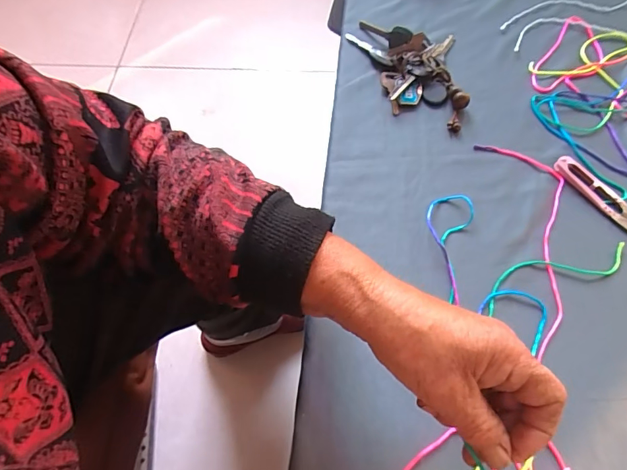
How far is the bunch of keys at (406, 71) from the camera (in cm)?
45.8
